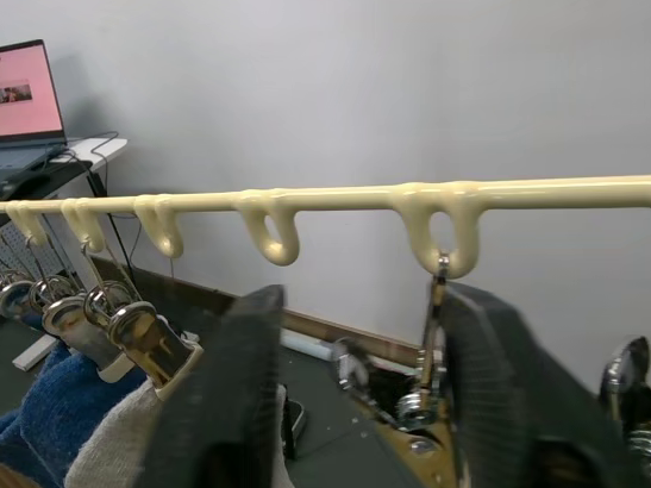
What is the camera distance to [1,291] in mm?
168

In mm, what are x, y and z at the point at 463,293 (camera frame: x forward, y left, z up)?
(90, -26, -9)

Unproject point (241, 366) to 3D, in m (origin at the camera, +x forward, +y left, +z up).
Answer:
(0.071, 0.013, -0.019)

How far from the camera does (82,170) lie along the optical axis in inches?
37.43

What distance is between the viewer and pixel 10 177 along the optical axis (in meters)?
0.93

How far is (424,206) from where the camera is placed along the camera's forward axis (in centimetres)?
9.6

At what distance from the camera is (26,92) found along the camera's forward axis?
1045 millimetres

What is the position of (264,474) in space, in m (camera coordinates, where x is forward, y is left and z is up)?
(0.068, 0.009, -0.034)

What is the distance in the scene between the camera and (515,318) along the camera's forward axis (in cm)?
8.0

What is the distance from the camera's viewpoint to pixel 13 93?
1058 millimetres

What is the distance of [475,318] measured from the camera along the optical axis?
0.08 metres

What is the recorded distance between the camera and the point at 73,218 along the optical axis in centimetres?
15.0
